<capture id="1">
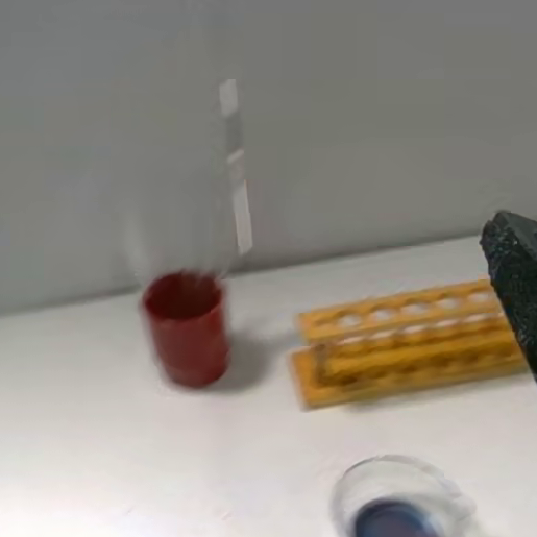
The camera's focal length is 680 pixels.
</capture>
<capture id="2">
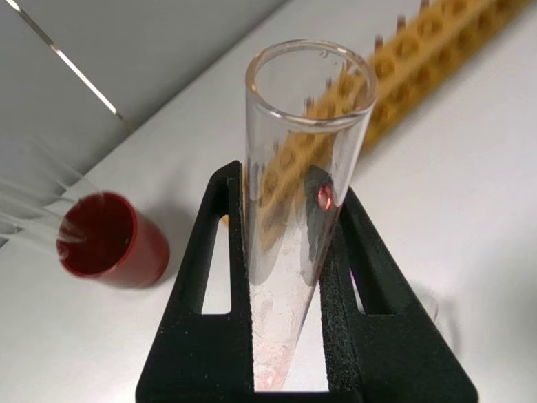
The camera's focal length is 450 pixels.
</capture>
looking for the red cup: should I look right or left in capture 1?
Left.

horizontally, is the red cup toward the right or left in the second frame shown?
Left.

